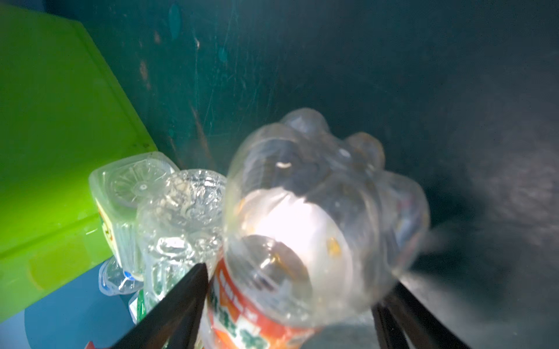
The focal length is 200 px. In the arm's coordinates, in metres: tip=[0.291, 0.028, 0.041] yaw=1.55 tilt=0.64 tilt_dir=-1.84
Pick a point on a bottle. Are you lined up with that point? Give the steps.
Bottle: pixel (179, 217)
Going straight down, the gripper lands at: (277, 272)
Error right in the image ≈ -0.056 m
Error up in the image ≈ 0.015 m
Image right, in the arm's axes = (cos(yaw), sin(yaw)) = (cos(1.55), sin(1.55)) = (0.021, 1.000)
Image up, in the arm's axes = (-sin(yaw), cos(yaw)) = (-1.000, 0.021)
Move = error right · image right + error up · image up = -0.056 · (0.021, 1.000) + 0.015 · (-1.000, 0.021) = (-0.016, -0.056) m
Target = tip + move = (0.291, 0.028) + (-0.016, -0.056) = (0.275, -0.028) m
Distance to move = √((-0.016)² + (-0.056)²) = 0.058 m
Lined up (within 0.02 m)? 0.058 ≥ 0.02, so no
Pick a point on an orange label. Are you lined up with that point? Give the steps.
Orange label: pixel (245, 330)
Going straight down, the gripper lands at: (277, 272)
Error right in the image ≈ 0.003 m
Error up in the image ≈ -0.004 m
Image right, in the arm's axes = (cos(yaw), sin(yaw)) = (cos(1.55), sin(1.55)) = (0.021, 1.000)
Image up, in the arm's axes = (-sin(yaw), cos(yaw)) = (-1.000, 0.021)
Move = error right · image right + error up · image up = 0.003 · (0.021, 1.000) + (-0.004) · (-1.000, 0.021) = (0.004, 0.003) m
Target = tip + move = (0.291, 0.028) + (0.004, 0.003) = (0.295, 0.031) m
Distance to move = √(0.004² + 0.003²) = 0.005 m
Lined up (within 0.02 m)? 0.005 < 0.02, so yes
